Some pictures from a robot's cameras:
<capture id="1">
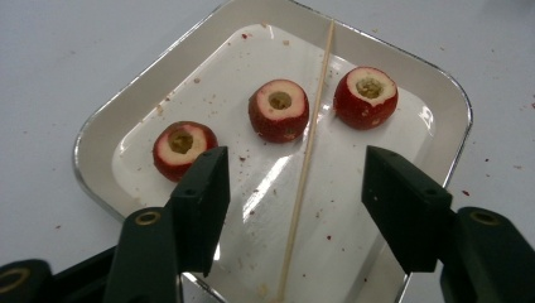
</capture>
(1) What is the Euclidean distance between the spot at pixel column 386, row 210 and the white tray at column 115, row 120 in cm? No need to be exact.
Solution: 13
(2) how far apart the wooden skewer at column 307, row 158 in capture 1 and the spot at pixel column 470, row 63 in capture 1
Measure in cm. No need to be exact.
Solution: 13
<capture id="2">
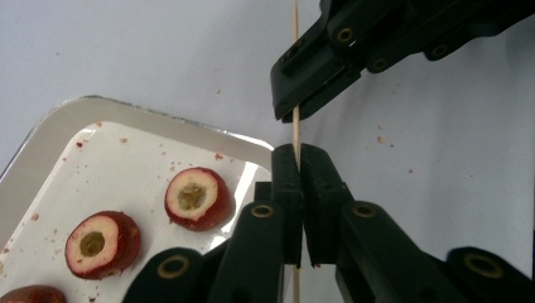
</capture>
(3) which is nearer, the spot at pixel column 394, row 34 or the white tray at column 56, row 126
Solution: spot at pixel column 394, row 34
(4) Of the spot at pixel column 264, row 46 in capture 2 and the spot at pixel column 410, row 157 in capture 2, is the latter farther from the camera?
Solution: no
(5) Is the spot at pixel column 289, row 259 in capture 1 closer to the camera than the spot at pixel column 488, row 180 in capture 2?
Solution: yes
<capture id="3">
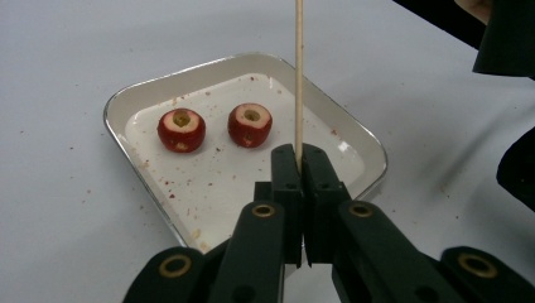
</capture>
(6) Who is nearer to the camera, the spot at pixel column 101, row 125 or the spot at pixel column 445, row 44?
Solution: spot at pixel column 101, row 125
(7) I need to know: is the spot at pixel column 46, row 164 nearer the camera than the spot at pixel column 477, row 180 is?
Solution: yes
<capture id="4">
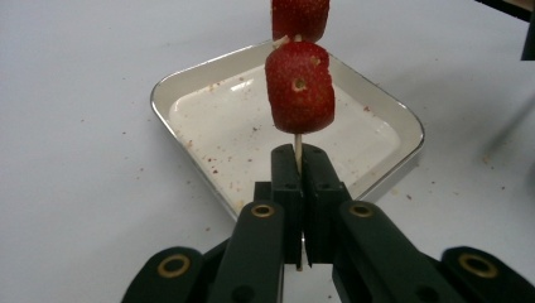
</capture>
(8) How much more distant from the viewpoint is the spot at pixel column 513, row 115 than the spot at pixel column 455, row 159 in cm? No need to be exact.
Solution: 4
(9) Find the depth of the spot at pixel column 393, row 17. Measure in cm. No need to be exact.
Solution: 34
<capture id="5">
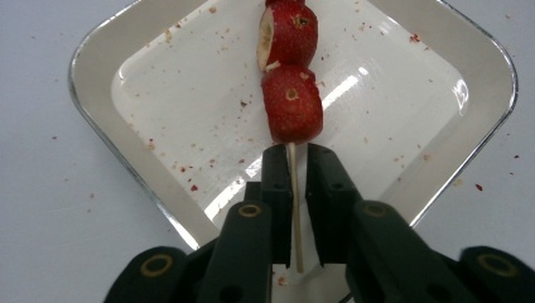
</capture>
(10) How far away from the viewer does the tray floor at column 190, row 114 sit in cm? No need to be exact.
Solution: 13
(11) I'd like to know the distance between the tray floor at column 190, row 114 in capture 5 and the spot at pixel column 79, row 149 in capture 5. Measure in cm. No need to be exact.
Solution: 5
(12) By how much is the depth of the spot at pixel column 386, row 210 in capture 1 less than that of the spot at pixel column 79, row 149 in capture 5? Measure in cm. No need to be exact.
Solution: 5
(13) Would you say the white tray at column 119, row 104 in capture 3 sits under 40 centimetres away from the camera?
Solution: yes
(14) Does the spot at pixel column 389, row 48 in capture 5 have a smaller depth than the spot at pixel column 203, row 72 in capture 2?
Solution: yes
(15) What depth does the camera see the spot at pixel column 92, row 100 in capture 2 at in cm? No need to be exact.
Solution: 15
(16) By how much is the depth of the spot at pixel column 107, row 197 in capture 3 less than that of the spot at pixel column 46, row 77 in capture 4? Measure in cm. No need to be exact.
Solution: 6
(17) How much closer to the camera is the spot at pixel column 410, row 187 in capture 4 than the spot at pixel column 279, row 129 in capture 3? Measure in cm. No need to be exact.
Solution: 3
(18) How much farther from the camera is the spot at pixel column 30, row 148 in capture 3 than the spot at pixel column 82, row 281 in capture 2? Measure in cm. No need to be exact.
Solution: 3
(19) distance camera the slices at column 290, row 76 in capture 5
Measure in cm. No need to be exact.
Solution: 9
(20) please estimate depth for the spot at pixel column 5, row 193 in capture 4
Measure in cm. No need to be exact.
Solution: 15
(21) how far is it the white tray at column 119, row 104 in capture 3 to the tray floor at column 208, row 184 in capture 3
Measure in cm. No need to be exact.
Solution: 8
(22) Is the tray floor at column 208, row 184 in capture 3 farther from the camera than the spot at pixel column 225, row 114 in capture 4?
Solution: no
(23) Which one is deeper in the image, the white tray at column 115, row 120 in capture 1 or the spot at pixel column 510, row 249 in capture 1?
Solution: white tray at column 115, row 120 in capture 1
